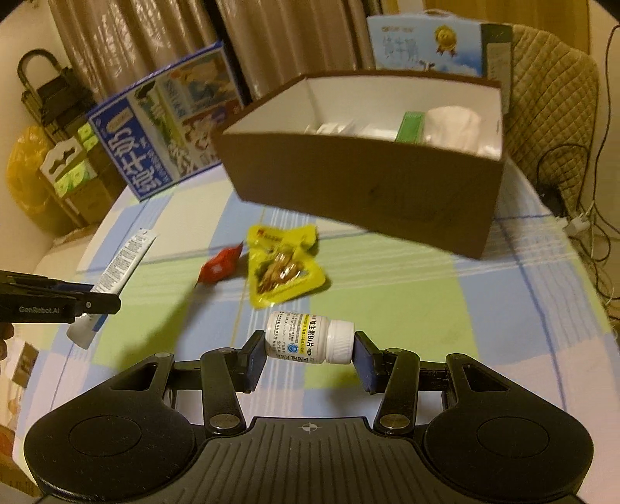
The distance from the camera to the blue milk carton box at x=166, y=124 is 0.429 meters.
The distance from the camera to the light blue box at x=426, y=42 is 0.367 meters.
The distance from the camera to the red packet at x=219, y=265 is 0.317 meters.
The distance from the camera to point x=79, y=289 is 0.217 meters.
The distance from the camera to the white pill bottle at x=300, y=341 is 0.133 meters.
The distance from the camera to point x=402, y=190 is 0.250 meters.
